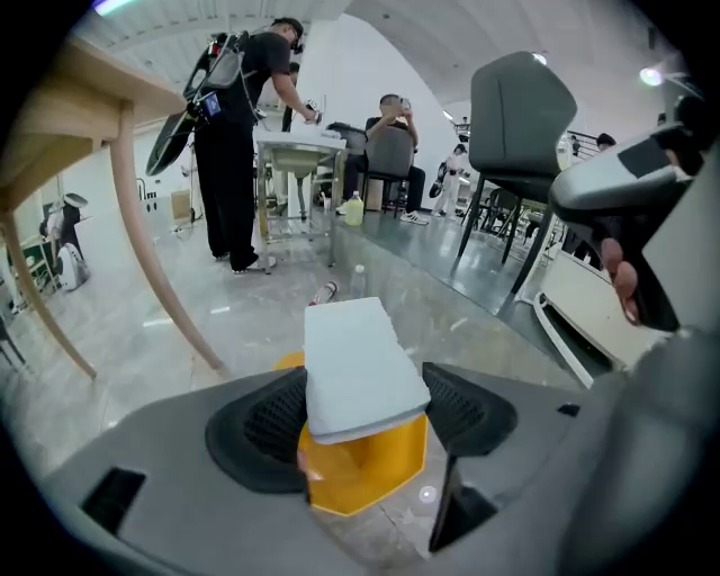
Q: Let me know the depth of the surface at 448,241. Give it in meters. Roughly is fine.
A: 1.05 m
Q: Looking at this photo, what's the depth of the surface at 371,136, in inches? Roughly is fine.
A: 47 in
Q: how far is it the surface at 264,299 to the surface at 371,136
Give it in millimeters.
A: 1510 mm
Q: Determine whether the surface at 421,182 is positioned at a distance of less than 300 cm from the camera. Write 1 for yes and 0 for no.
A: 1
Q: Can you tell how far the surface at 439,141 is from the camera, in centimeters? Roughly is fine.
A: 299 cm
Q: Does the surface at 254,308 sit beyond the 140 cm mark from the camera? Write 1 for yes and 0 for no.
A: 0
